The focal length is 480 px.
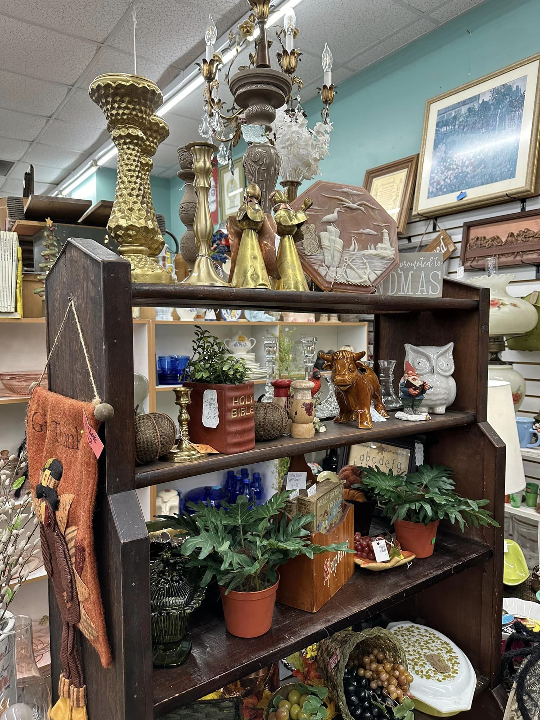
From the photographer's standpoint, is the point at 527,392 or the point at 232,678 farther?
the point at 527,392

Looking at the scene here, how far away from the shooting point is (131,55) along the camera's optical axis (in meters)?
3.11

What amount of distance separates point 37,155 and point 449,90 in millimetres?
3952

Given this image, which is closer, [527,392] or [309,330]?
[527,392]

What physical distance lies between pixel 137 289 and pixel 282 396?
502 mm

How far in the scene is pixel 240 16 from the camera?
2.78 m

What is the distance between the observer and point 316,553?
42.4 inches

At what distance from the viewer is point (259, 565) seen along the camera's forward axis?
3.18ft

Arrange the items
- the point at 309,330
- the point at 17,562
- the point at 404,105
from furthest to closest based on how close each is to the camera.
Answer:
the point at 309,330
the point at 404,105
the point at 17,562

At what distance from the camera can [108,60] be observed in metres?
3.17

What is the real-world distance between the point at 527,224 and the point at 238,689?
2.32 m

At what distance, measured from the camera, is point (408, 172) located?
9.70ft

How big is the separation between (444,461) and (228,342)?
1984mm

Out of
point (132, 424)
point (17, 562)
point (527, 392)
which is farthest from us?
point (527, 392)

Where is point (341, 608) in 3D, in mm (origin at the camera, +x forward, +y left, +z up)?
(1130, -169, -586)

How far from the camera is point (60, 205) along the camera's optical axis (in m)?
2.12

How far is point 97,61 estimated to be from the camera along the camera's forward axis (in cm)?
318

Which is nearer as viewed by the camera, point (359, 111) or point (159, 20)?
point (159, 20)

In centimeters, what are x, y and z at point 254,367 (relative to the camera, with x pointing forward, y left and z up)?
(310, 10, -5)

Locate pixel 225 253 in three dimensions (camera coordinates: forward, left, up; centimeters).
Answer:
(252, 24, 56)

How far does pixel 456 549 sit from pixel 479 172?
200 centimetres

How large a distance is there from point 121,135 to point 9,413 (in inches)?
69.9

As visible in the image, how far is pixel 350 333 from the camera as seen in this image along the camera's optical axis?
12.2ft
